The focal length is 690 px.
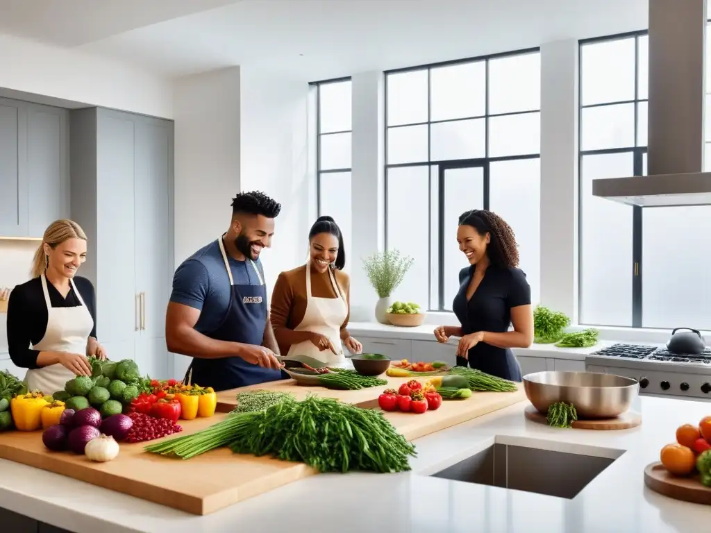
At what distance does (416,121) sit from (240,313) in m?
3.92

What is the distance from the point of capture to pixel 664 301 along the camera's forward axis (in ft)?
17.8

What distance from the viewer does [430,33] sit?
543 cm

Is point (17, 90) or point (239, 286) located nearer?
point (239, 286)

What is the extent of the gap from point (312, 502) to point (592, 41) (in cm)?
507

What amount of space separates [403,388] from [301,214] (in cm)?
464

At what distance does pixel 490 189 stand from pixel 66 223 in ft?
12.7

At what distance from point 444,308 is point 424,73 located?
7.31ft

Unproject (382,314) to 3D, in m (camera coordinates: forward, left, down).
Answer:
(6.22, -0.25, 0.44)

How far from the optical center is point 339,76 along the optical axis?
691 cm

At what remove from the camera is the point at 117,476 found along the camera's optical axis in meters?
1.68

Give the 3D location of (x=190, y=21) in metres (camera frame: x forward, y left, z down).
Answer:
(5.08, 1.22, -1.81)

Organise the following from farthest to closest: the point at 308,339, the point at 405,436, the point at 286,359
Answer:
the point at 308,339 → the point at 286,359 → the point at 405,436

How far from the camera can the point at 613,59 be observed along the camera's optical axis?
554 cm

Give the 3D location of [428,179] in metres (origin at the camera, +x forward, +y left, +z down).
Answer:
(6.52, -0.69, -0.83)

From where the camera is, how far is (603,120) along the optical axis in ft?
18.4

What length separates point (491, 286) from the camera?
3.53 metres

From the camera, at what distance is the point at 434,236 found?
21.4 ft

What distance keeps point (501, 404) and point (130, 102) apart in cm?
476

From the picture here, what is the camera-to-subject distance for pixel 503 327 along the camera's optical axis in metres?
3.55

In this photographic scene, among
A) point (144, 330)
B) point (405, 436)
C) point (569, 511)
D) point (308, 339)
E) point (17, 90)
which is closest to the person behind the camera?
point (569, 511)

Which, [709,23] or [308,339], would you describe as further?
[709,23]

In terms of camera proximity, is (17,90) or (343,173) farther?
(343,173)
